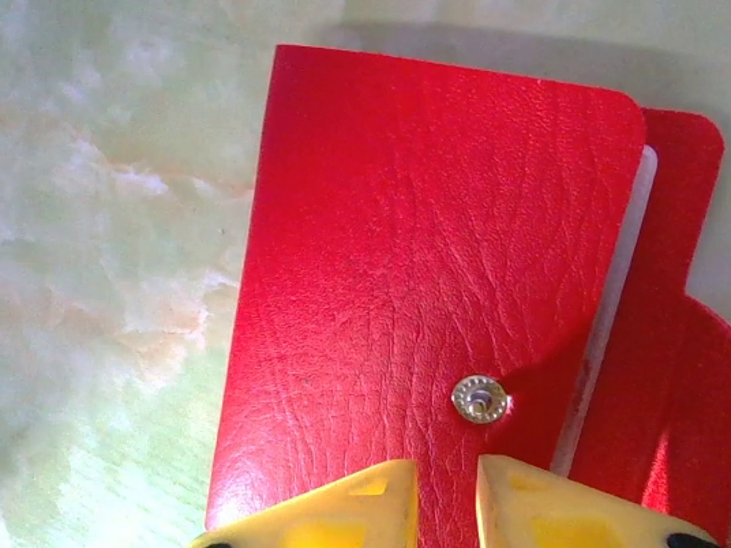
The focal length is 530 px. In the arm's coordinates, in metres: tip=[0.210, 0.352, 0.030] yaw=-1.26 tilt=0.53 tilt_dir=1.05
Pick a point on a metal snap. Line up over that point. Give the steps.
Metal snap: at (479, 397)
Going straight down, the gripper lands at: (452, 479)
Gap right in the picture ≈ 0.006 m
Gap up in the picture ≈ 0.016 m
Picture right, in the arm's axes = (cos(yaw), sin(yaw)) = (cos(-1.26), sin(-1.26)) = (0.306, -0.952)
Picture up, in the arm's axes = (-sin(yaw), cos(yaw)) = (0.952, 0.306)
Move = gap right · picture right + gap up · picture up = 0.006 · (0.306, -0.952) + 0.016 · (0.952, 0.306) = (0.017, -0.001) m
New position = tip + move = (0.210, 0.352) + (0.017, -0.001) = (0.227, 0.351) m
Length of the move = √(0.017² + (-0.001)²) = 0.017 m
Lined up to begin with (within 0.02 m)? 0.017 < 0.02, so yes
